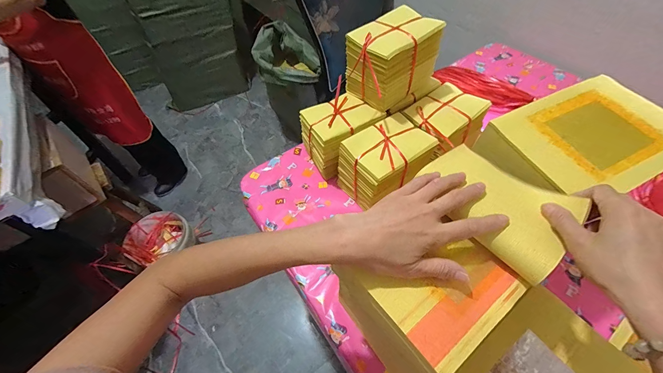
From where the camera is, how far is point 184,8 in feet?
5.047

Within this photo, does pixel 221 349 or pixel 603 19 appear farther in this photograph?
pixel 221 349

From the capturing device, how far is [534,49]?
1.008 m

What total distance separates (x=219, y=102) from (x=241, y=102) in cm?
17.8

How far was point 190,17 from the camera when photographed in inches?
63.27

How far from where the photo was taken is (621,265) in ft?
0.757

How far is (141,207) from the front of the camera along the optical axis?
1434mm

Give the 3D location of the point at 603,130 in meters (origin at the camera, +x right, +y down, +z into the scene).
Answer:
(0.371, -0.076, 0.390)

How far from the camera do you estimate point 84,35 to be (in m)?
1.032

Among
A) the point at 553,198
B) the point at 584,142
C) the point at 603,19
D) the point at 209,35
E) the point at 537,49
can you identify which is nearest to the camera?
the point at 553,198

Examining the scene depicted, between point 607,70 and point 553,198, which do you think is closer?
point 553,198

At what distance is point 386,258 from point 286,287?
1115 millimetres

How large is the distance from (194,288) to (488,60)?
1.039m

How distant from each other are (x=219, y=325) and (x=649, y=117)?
4.572 ft

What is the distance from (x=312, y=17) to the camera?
1.092m

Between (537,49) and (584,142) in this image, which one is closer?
(584,142)

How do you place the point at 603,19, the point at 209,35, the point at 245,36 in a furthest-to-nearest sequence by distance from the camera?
the point at 245,36
the point at 209,35
the point at 603,19

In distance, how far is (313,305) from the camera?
0.522 metres

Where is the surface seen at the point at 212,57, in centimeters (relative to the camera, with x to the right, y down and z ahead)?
(-76.3, -82.6, 183.7)

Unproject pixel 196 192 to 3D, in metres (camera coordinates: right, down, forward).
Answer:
(-0.757, 0.031, 1.602)

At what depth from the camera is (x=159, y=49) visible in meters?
1.729

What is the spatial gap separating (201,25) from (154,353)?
1.679 metres
